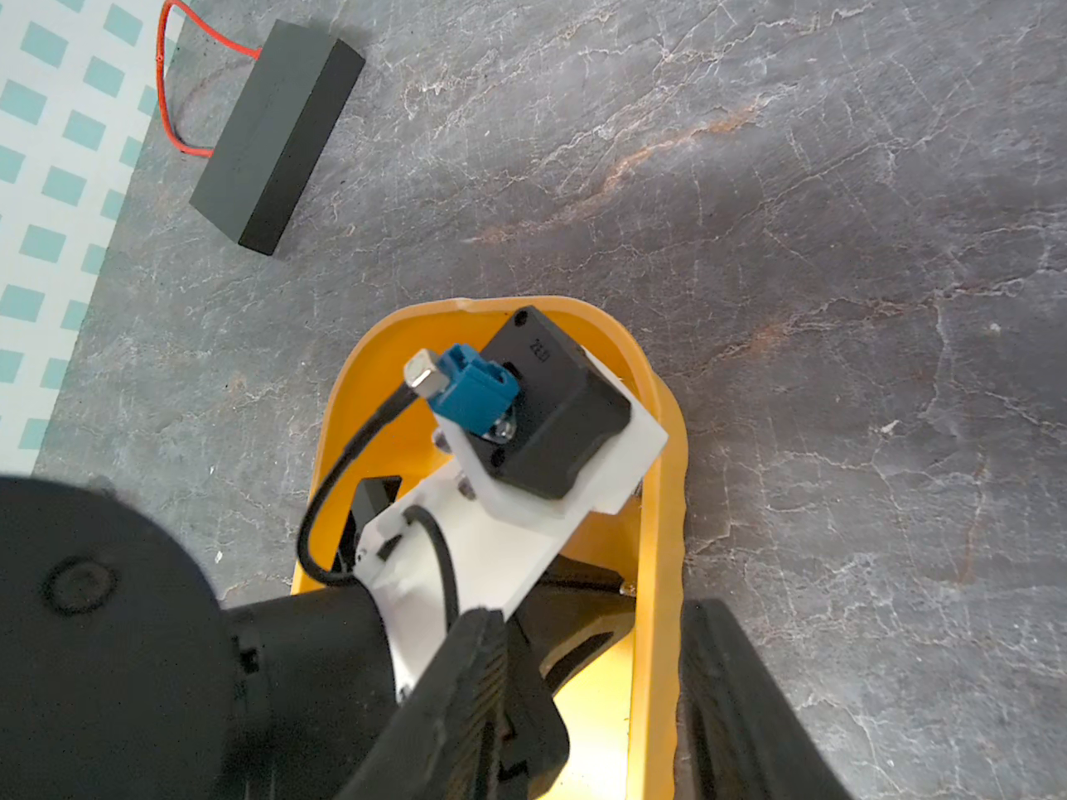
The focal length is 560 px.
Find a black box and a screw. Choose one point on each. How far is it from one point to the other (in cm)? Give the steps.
Black box: pixel (309, 68), depth ≈ 41.8 cm
Screw: pixel (83, 582), depth ≈ 7.4 cm
Offset in the image plane ≈ 26.1 cm
Depth offset = 41.8 - 7.4 = 34.4 cm
Straight-line distance = √(offset in the image plane² + depth offset²) = √(26.1² + 34.4²) = 43.2 cm
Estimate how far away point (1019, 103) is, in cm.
21.3
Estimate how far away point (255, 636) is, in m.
0.137
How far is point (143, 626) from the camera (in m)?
0.076
